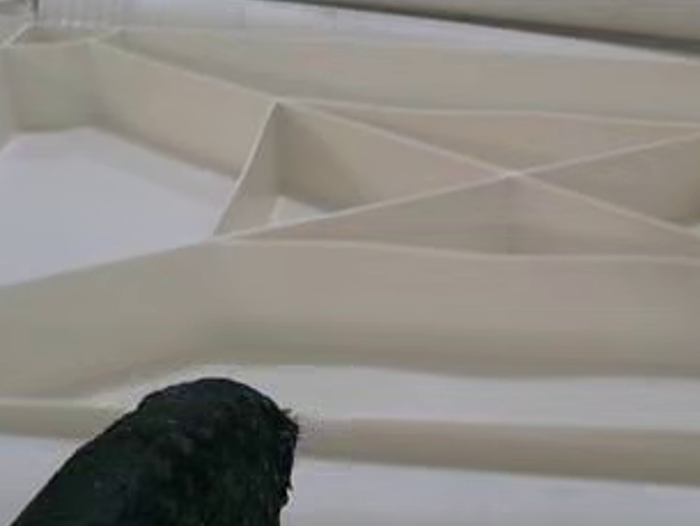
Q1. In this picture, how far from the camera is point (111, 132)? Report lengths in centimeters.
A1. approximately 39.6 cm

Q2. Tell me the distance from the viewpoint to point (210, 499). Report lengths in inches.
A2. approximately 3.3 in

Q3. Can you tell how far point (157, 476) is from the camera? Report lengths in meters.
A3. approximately 0.077 m

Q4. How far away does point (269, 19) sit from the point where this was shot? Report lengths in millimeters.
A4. approximately 403 mm

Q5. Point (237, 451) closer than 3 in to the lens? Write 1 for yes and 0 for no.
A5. 0

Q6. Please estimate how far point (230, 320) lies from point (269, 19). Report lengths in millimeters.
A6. approximately 207 mm

